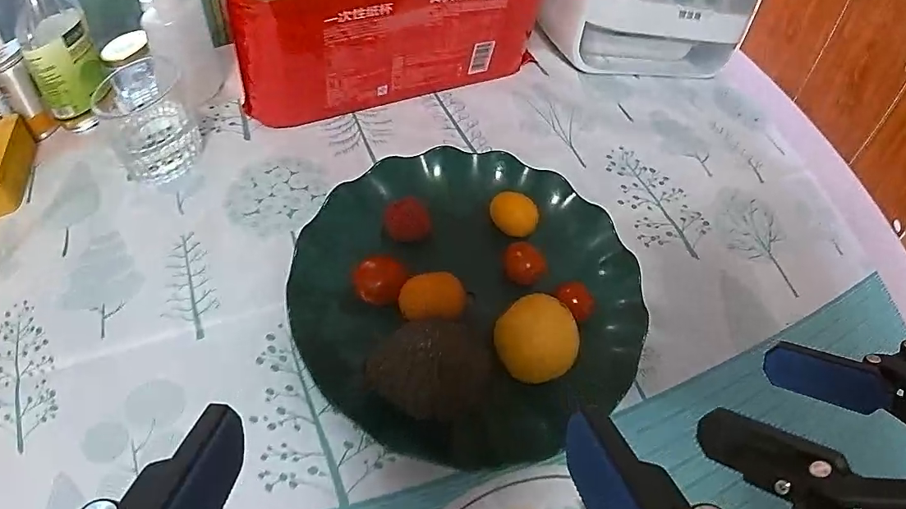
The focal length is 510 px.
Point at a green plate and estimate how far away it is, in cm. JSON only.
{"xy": [517, 423], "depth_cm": 29.2}
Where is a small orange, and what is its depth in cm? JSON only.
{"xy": [426, 293], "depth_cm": 30.2}
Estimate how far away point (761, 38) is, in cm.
150.1
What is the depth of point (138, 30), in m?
0.430
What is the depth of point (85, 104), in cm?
42.0
